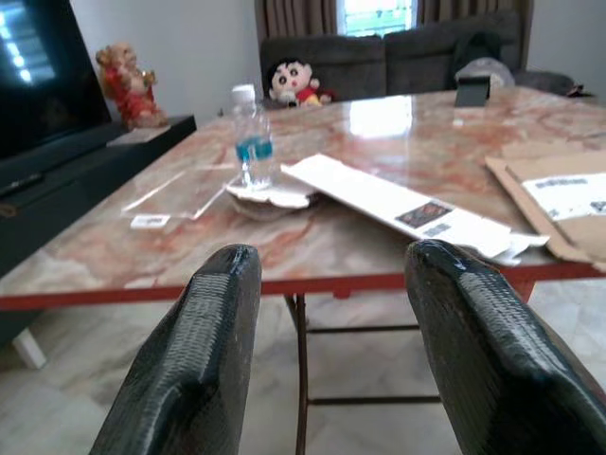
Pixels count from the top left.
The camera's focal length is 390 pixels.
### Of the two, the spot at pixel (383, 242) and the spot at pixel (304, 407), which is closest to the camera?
It's the spot at pixel (383, 242).

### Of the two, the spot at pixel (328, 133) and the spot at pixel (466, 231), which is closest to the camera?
It's the spot at pixel (466, 231).

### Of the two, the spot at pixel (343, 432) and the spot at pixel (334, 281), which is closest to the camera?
It's the spot at pixel (334, 281).

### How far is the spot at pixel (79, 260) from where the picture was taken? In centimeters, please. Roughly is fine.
It's about 42 cm away.

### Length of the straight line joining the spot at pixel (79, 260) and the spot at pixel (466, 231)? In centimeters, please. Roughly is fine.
The distance is about 40 cm.

